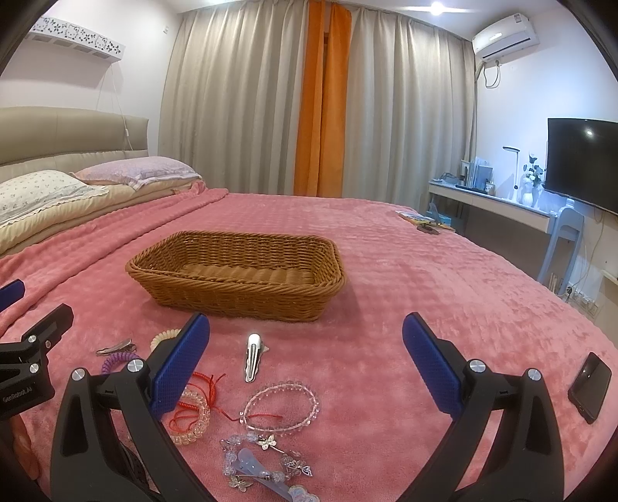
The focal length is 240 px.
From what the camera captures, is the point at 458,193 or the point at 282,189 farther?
the point at 282,189

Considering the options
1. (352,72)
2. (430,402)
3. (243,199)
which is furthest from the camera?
(352,72)

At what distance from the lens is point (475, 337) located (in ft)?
0.81

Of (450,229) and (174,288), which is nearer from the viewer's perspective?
(174,288)

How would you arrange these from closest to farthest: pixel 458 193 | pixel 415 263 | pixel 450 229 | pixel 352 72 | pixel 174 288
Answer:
1. pixel 174 288
2. pixel 415 263
3. pixel 450 229
4. pixel 458 193
5. pixel 352 72

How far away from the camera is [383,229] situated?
76.3 centimetres

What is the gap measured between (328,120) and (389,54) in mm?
989

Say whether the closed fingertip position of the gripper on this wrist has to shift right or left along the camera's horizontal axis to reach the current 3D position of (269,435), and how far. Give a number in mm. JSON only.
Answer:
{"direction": "left", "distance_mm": 30}

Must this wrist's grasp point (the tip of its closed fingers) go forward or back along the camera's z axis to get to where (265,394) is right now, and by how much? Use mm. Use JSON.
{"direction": "forward", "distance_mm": 48}

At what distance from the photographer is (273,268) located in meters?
0.40

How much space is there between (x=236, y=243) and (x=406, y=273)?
12.72 inches

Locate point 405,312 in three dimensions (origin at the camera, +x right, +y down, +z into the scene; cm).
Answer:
(13.8, 8.7, 30.9)

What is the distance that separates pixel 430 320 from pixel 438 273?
19.8cm

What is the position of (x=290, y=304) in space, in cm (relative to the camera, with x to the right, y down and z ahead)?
(-1.9, 6.0, 26.2)

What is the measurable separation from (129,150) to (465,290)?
1944mm

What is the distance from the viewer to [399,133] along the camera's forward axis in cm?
187.1

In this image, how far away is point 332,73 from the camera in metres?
1.68

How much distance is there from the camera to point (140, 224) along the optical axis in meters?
0.60

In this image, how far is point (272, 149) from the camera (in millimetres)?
1892

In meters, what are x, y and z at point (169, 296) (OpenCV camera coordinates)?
(-0.176, 0.058, 0.264)

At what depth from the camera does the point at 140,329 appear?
225 mm

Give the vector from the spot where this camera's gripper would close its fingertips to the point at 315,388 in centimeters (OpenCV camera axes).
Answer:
(0.5, 8.6, 5.9)

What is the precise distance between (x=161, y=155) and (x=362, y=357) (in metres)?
2.50

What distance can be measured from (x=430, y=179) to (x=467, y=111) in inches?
36.95

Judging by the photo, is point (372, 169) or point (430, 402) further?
point (372, 169)

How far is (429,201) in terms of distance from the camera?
2054mm

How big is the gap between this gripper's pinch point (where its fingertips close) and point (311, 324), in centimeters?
16.1
